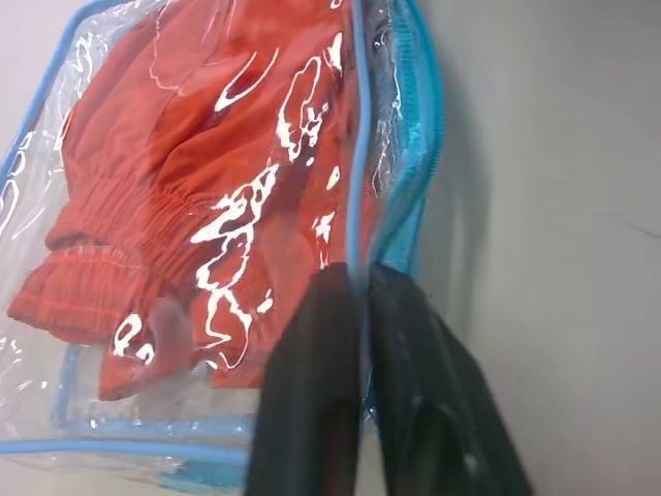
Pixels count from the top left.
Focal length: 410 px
distance from camera to the spot at 156,396:
14 cm.
sensor-to-spot at 101,243 distance:
16 cm.
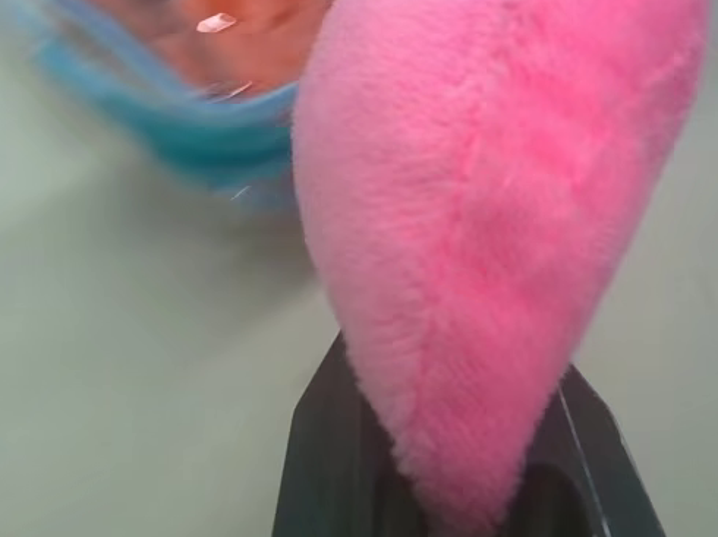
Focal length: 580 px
distance from camera to the spot at 602,148:
6 cm.
sensor-to-spot at 493,476 distance:
6 cm.
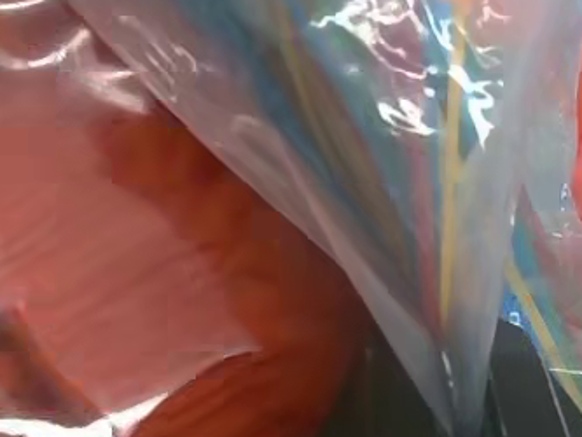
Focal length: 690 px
distance from camera to the spot at 27,152:
10 cm.
sensor-to-spot at 233,352 distance:
9 cm.
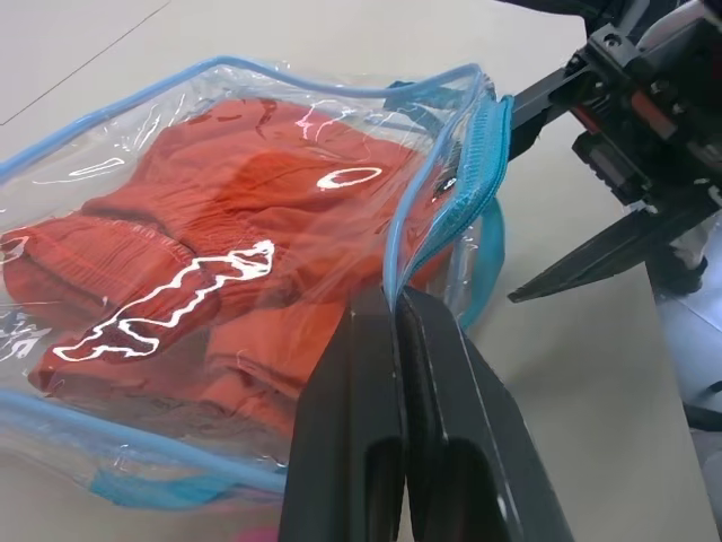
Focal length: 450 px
distance from camera to the spot at 382,290:
9 cm.
sensor-to-spot at 677,465 distance:
19 cm.
